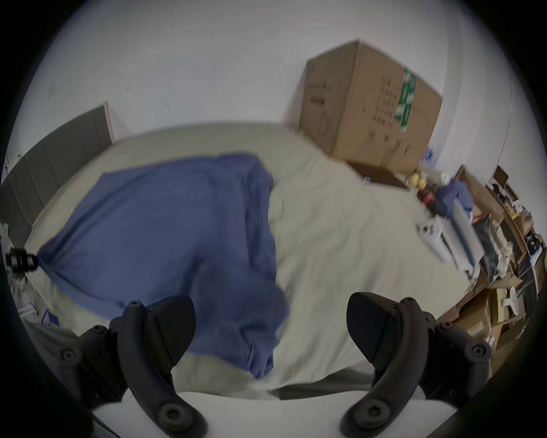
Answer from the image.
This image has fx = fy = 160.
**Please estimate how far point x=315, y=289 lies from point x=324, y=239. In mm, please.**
99

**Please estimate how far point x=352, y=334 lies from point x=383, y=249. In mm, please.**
263

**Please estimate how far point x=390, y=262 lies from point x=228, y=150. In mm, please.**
560

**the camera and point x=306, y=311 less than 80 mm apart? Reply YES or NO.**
NO.

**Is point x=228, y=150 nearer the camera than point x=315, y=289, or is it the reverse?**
point x=315, y=289

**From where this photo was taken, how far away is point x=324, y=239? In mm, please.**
281

